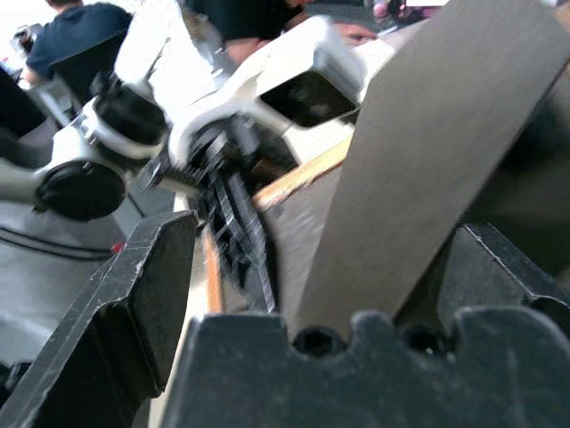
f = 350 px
In this photo, does the spot at 159,236 lie less than 5 cm from the point the shot was taken from?
(A) Yes
(B) No
B
In this photo, does the spot at 224,382 lie less than 2.5 cm from the point the shot was taken from?
(A) Yes
(B) No
B
In this photo, does the leg at 427,152 lie less than 19 cm from the point the shot was taken from?
(A) No
(B) Yes
B
In this photo, does the spot at 52,364 lie less than 9 cm from the point the shot was taken from?
(A) Yes
(B) No
A
In this photo, does the spot at 543,349 lie less than 10 cm from the point the shot was taken from?
(A) Yes
(B) No
A
In this photo, does the spot at 222,156 lie less than 30 cm from the point the shot was taken from?
(A) Yes
(B) No
A
